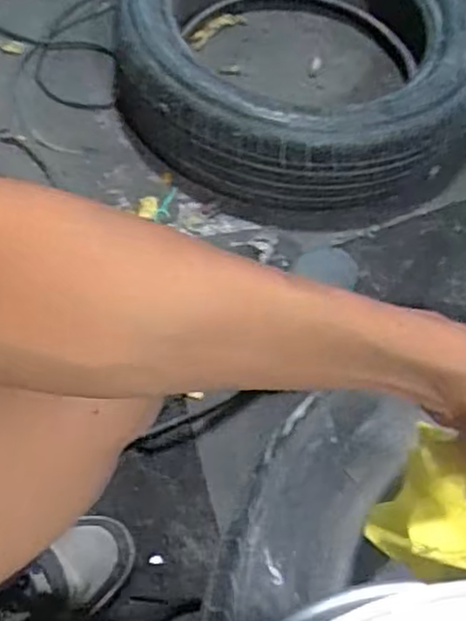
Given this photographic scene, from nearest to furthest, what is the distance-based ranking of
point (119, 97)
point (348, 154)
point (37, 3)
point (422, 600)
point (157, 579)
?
point (422, 600)
point (157, 579)
point (348, 154)
point (119, 97)
point (37, 3)

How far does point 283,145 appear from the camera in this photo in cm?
78.2

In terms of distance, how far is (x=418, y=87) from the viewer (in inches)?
32.08

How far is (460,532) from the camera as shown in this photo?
0.33m

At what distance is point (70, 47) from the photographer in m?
1.04

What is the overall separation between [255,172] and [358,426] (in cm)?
37.4

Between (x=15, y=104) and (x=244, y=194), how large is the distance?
0.44m

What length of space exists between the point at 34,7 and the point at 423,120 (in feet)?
2.40

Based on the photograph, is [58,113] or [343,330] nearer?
[343,330]

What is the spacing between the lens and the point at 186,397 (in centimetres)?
74.6

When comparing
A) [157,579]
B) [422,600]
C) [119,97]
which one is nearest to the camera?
[422,600]

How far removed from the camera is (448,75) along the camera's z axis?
0.80 meters

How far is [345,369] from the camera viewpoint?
286 millimetres

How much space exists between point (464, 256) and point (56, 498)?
2.279ft

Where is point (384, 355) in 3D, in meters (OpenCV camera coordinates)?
(0.064, 0.019, 0.279)

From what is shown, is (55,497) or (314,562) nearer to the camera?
(55,497)

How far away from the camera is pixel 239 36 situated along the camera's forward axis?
112.1 centimetres

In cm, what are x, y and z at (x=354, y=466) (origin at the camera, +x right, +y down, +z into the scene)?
(10.2, 13.0, 56.3)

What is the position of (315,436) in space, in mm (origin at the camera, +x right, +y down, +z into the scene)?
(69, 106, 563)

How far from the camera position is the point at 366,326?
0.28 metres

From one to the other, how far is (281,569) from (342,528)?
6.2 centimetres

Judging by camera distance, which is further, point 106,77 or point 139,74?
point 106,77

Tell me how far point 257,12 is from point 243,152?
43.7cm
